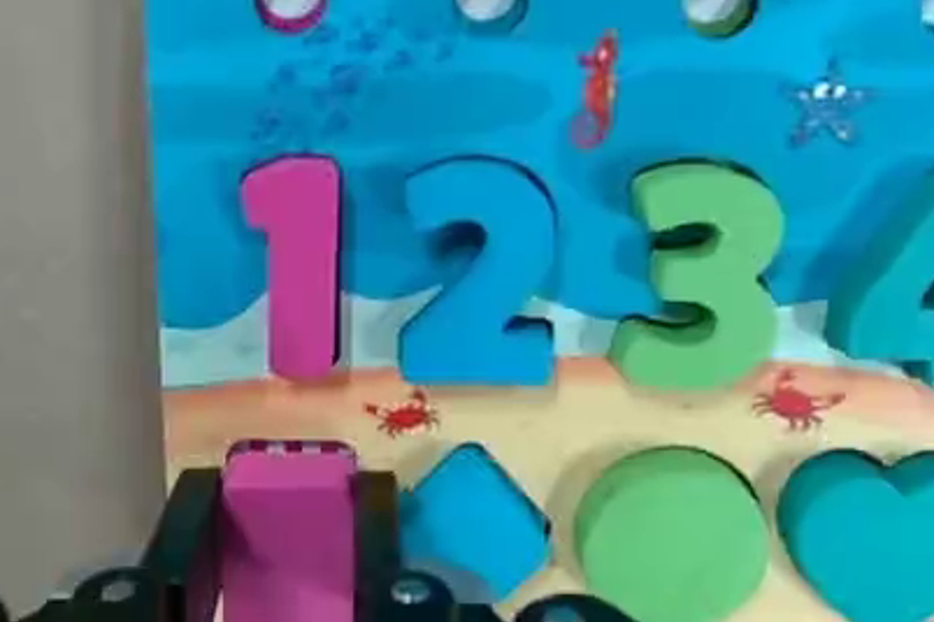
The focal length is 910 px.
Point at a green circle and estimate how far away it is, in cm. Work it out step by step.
Position in the image: (672, 528)
Opposite edges: (575, 540), (767, 540)
Span in pixels = 767 - 575 = 192 px
Actual span ≈ 3.4 cm
Distance from the camera = focal length * actual span / span in pixels = 910 * 3.4 / 192 = 16.1 cm
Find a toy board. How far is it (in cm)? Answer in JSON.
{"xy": [609, 22], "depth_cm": 14.7}
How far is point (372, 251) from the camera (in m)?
0.16
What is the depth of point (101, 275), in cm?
16.8
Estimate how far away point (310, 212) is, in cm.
15.2
